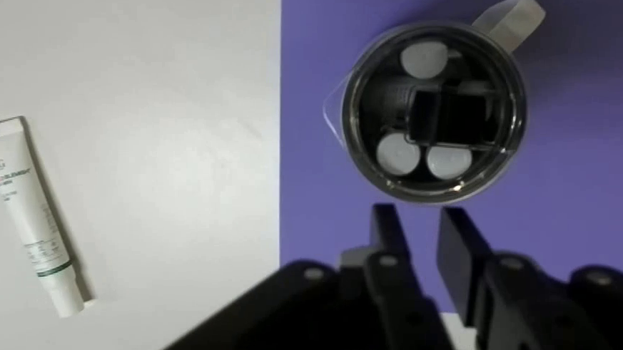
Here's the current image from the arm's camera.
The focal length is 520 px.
Q1. What depth does the camera see the white tube located at (29, 216) at? In cm, please. No need to be exact. Format: JSON
A1. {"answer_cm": 36}

Q2. What depth does the camera see the spot at pixel (107, 31) at? In cm, please. No need to be exact. Format: JSON
A2. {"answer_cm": 34}

Q3. What depth does the camera see the spot at pixel (176, 323) at? In cm, please. No need to be exact. Format: JSON
A3. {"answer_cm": 40}

Q4. What depth does the camera see the spot at pixel (419, 93) at? In cm, please. No need to be exact. Format: JSON
A4. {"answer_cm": 24}

